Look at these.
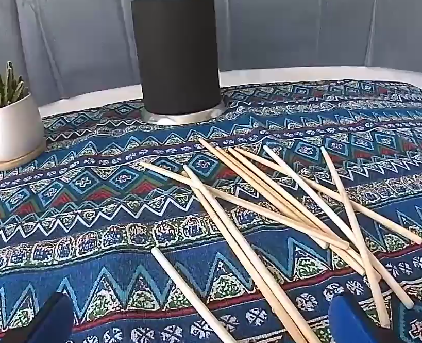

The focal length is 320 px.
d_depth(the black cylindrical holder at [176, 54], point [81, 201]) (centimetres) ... 11
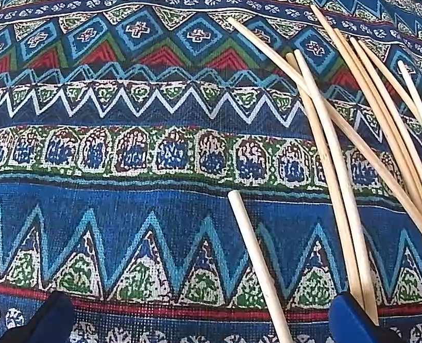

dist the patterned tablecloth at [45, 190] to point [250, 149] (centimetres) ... 10
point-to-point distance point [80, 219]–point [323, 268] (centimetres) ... 10
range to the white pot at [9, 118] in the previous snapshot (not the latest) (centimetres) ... 30
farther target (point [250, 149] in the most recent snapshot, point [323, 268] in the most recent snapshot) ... point [250, 149] in the most recent snapshot
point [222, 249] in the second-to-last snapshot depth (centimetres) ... 19
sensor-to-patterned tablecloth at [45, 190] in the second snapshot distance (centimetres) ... 13
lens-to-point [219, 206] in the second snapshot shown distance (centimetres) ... 13
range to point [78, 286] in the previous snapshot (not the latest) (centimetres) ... 17
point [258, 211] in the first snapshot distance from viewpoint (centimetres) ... 21
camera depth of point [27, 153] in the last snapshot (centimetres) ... 14
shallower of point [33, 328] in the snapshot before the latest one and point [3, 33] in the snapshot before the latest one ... point [33, 328] in the snapshot before the latest one
